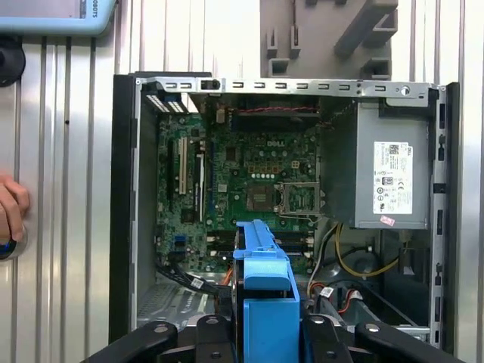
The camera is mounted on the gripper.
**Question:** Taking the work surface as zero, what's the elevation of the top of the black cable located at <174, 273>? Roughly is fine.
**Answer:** It reaches 9 centimetres.

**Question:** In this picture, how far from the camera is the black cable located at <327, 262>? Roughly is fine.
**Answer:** It's 47 centimetres away.

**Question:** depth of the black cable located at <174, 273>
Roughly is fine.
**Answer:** The camera is 42 centimetres from the black cable located at <174, 273>.

